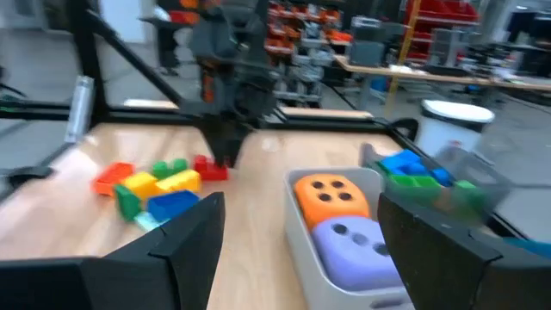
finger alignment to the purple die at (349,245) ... right 5.7 cm and down 11.3 cm
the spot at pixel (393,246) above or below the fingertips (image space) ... below
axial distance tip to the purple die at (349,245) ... 11.7 cm
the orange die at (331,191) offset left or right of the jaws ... right 5.5 cm
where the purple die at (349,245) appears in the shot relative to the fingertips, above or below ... below
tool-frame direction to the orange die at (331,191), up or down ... down
